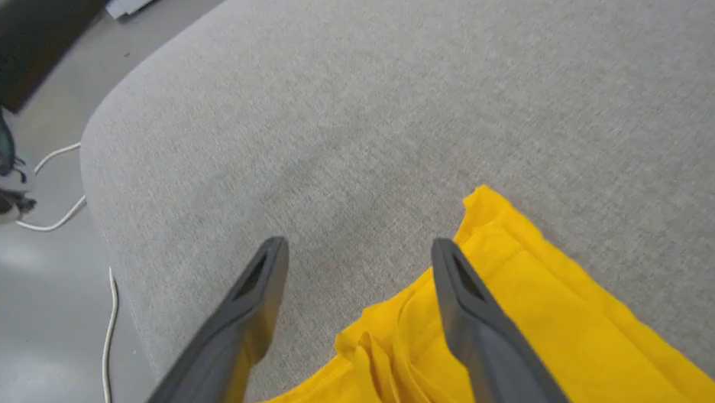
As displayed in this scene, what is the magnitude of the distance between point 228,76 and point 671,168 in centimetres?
32.4

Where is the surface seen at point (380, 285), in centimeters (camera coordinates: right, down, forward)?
(1.1, 4.3, 19.2)

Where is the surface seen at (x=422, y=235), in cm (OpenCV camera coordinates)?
(3.4, 1.8, 19.7)

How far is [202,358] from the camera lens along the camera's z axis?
2.72 inches

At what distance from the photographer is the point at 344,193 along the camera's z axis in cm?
22.5

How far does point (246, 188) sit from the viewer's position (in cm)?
25.6

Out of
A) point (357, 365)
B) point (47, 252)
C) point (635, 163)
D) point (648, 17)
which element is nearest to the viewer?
point (357, 365)

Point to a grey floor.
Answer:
(10, 353)

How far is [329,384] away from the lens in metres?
0.17

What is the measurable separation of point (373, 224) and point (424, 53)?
0.14 m

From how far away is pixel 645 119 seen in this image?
199mm

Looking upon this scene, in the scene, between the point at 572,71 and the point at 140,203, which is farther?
the point at 140,203

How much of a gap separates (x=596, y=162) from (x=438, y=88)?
105 millimetres

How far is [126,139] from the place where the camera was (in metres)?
0.35

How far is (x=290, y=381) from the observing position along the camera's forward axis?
7.49 inches

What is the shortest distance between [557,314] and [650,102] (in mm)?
145

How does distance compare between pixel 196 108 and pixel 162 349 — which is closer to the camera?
pixel 162 349

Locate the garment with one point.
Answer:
(560,353)

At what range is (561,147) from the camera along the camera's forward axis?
7.96 inches
